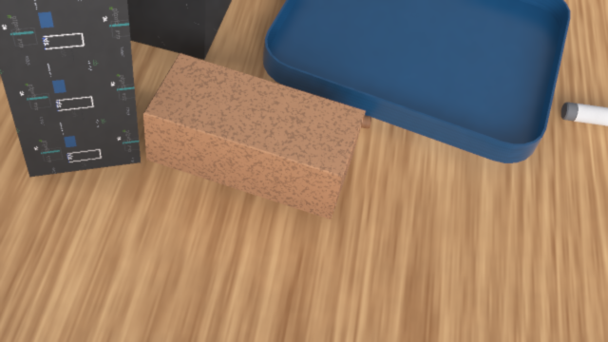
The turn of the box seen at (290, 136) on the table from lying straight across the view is 17 deg.
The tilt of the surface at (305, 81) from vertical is 0 deg.
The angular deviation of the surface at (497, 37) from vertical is 90 deg.
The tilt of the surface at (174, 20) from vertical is 0 deg.
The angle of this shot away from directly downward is 37 deg.
